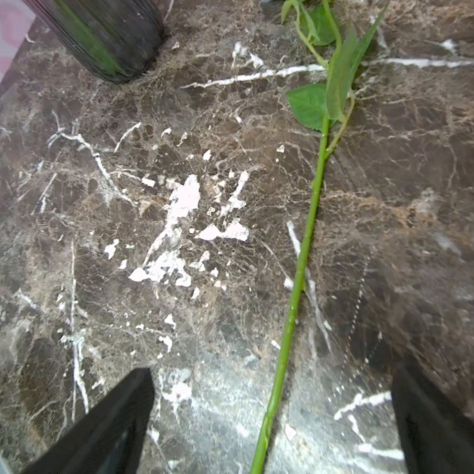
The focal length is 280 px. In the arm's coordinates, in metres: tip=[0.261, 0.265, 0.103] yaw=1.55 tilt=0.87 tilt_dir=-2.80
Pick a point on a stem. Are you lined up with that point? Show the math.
Stem: at (263, 441)
Spot straight below the gripper: (325, 359)
Error right in the image ~ -0.041 m
Error up in the image ~ -0.046 m
Image right, in the arm's axes = (cos(yaw), sin(yaw)) = (cos(1.55), sin(1.55)) = (0.021, 1.000)
Image up, in the arm's axes = (-sin(yaw), cos(yaw)) = (-1.000, 0.021)
Move = error right * image right + error up * image up = -0.041 * (0.021, 1.000) + (-0.046) * (-1.000, 0.021) = (0.045, -0.042) m
Goal = tip + move = (0.261, 0.265) + (0.045, -0.042) = (0.306, 0.223) m
Distance to move = sqrt(0.045**2 + (-0.042)**2) = 0.062 m
Lined up (within 0.02 m)? 0.062 >= 0.02, so no
